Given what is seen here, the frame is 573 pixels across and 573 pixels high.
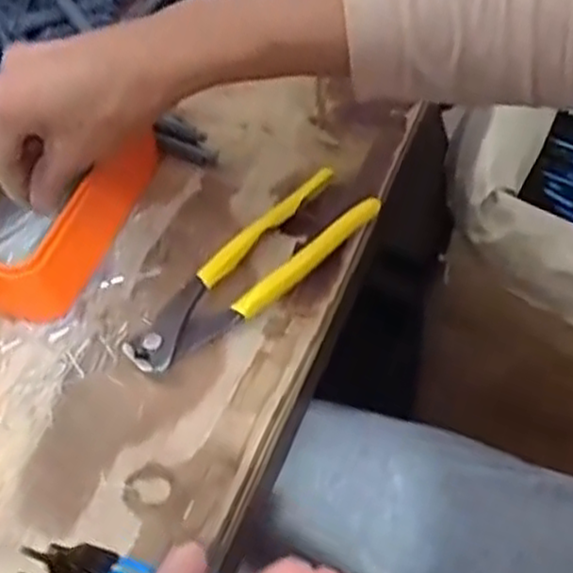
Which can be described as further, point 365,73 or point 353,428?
point 353,428

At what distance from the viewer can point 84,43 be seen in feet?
1.183

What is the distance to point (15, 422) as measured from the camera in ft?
1.265

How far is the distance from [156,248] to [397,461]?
0.185 metres

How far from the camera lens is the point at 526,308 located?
0.534 meters

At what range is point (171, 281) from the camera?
0.434 m

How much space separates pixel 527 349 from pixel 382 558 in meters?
0.241

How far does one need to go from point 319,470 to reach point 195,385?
0.083m

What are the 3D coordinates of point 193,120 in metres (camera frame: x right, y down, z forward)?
(-0.059, -0.106, 0.487)

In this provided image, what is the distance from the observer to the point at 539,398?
614 millimetres

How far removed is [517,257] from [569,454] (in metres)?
0.248

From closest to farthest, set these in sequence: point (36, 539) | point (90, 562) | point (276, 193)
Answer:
point (90, 562) → point (36, 539) → point (276, 193)

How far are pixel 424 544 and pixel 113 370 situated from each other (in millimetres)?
187

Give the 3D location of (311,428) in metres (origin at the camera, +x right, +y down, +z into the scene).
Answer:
(0.014, 0.080, 0.425)

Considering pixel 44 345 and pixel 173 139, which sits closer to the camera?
pixel 44 345

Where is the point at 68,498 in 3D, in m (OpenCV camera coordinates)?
(-0.104, 0.101, 0.363)

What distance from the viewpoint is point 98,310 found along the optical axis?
0.425m

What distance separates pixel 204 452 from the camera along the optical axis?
14.53 inches

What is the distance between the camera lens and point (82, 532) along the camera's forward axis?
1.154ft

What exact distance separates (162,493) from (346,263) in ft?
0.535

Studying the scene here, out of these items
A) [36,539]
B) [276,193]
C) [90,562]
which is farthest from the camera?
[276,193]

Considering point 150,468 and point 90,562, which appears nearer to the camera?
point 90,562

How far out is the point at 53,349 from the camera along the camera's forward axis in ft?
1.344
